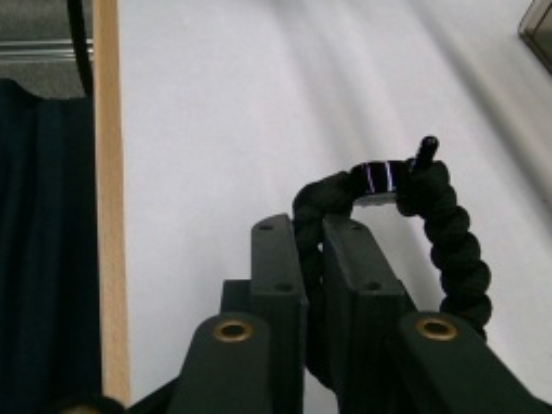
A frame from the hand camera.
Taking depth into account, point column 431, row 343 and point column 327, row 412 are 0.051 metres apart.
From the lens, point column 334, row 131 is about 0.185 metres away.
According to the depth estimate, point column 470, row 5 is 0.258 metres from the camera.
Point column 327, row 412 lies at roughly 0.107 metres from the camera.
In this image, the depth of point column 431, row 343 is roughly 0.067 metres.
